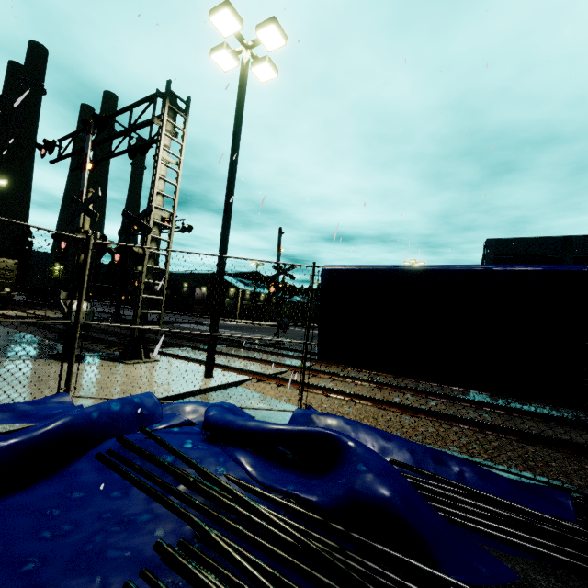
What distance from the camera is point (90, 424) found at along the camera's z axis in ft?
12.6

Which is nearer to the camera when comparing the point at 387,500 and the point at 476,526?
the point at 387,500

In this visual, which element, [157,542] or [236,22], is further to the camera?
[236,22]

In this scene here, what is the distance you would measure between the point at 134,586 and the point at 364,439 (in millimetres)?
3261

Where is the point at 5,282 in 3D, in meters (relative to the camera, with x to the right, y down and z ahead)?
(-23.57, -0.94, 24.06)

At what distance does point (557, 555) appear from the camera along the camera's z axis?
8.77 feet

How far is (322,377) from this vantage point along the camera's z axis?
10023 millimetres

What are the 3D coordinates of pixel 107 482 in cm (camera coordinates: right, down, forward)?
(-205, 207, 322)

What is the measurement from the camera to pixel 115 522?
2707 mm

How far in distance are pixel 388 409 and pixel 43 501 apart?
19.7ft

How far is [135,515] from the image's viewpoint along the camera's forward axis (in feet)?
9.23

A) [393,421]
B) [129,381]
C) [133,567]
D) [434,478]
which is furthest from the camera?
[129,381]

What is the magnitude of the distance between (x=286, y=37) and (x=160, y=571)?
11329mm

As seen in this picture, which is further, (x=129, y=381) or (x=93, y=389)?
(x=129, y=381)

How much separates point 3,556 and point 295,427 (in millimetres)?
2828

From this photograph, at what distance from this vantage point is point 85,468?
3.44 m

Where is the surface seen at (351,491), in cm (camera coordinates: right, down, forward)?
(57, 196, 291)

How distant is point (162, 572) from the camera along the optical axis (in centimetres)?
227

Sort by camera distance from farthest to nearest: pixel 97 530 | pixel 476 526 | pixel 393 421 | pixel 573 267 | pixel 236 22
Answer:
pixel 236 22 > pixel 393 421 > pixel 573 267 > pixel 476 526 > pixel 97 530

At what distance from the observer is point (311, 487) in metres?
3.26

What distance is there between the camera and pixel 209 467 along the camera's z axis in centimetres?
354

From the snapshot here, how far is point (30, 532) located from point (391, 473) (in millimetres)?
3298

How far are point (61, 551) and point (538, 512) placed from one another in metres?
4.50
